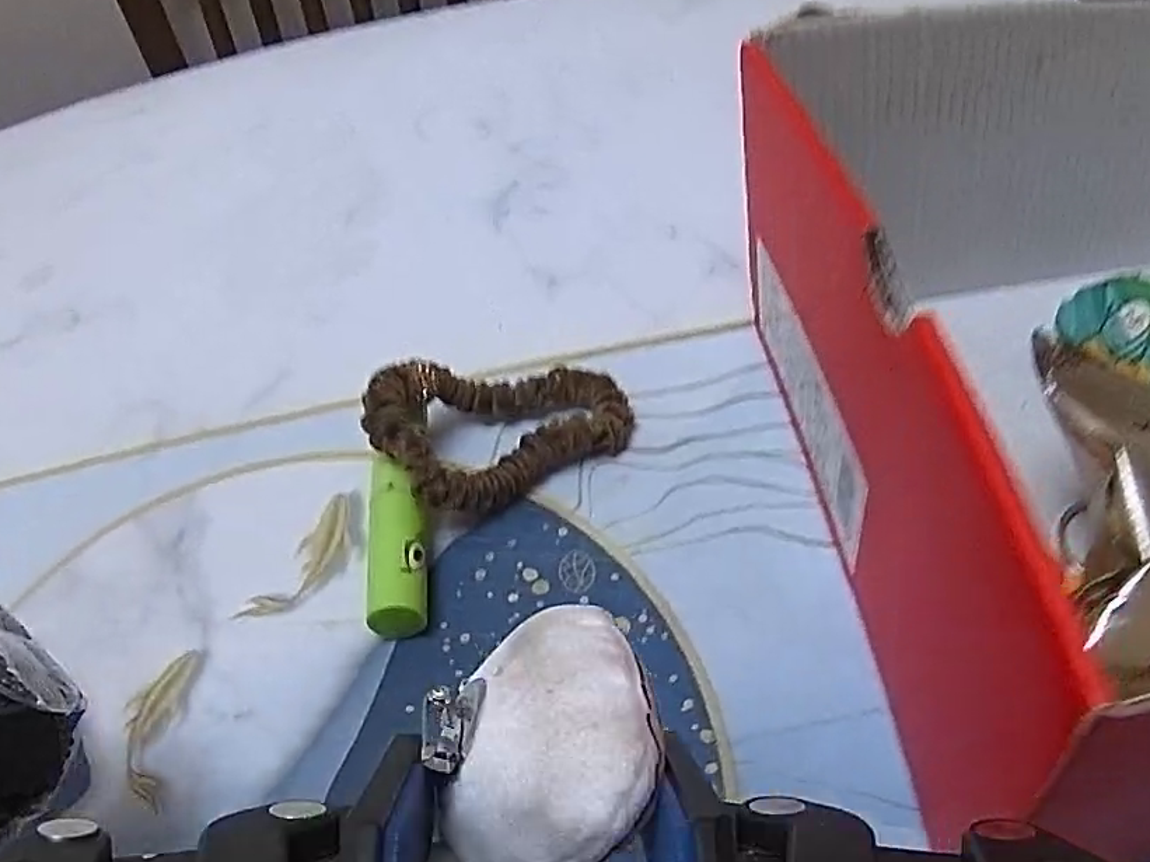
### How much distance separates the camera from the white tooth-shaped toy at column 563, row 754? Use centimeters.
Roughly 12.5 cm

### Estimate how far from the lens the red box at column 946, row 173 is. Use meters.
Roughly 0.298 m

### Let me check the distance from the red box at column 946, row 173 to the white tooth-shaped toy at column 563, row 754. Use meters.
Roughly 0.253 m

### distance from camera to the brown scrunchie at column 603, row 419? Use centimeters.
Roughly 31.9 cm

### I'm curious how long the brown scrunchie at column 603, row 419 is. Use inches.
Roughly 3.1 in

